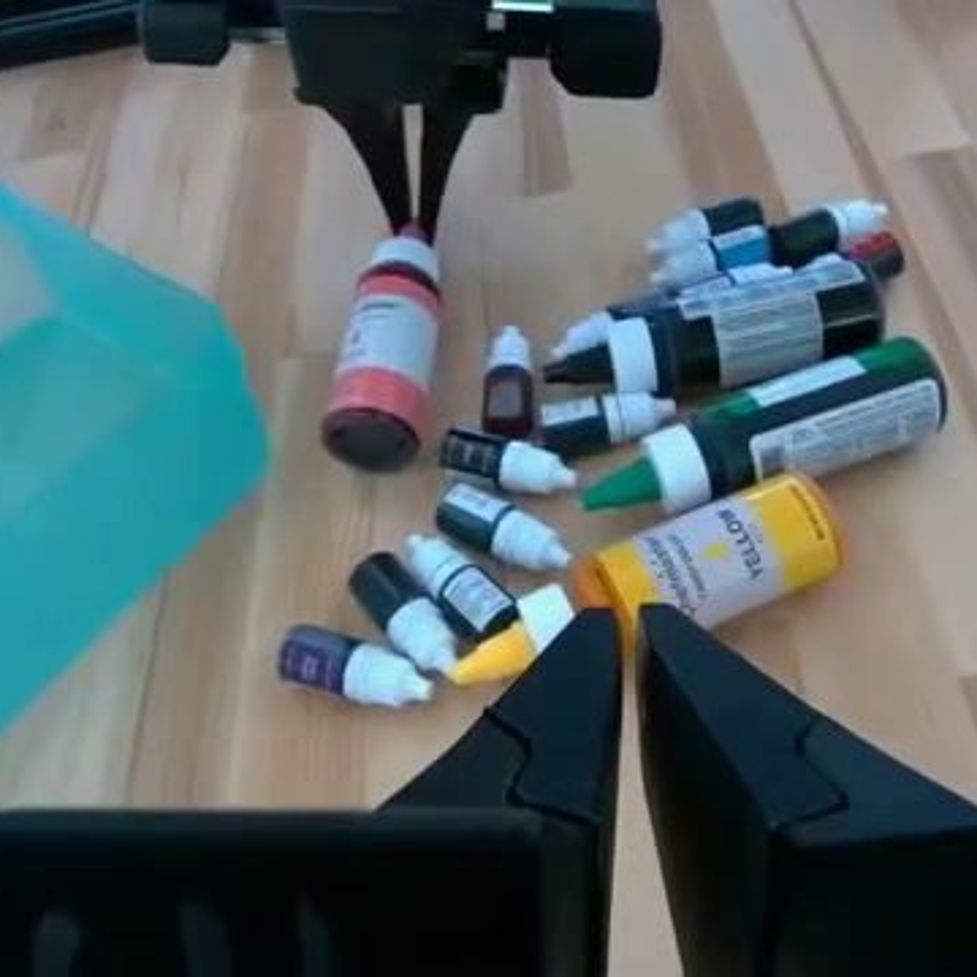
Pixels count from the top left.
If you subtract the horizontal image position of the yellow bottle at x=747, y=546 from that of the red bottle at x=506, y=411, measured from the left edge, is the result positive?
A: no
B: yes
-> A
Someone behind the camera has a finger on the yellow bottle at x=747, y=546. Should I tell them to slide it right or left to reach the red bottle at x=506, y=411?
A: left
B: right
-> A
